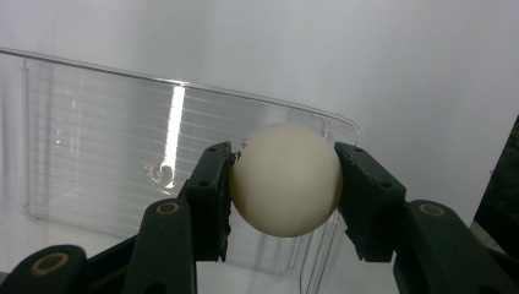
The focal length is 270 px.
Prompt: I'd like the distance from the camera to the white ball. Measure in mm.
Response: 75 mm

Prompt: check: width of the white ball < 21 mm? Reply YES or NO.
Response: NO

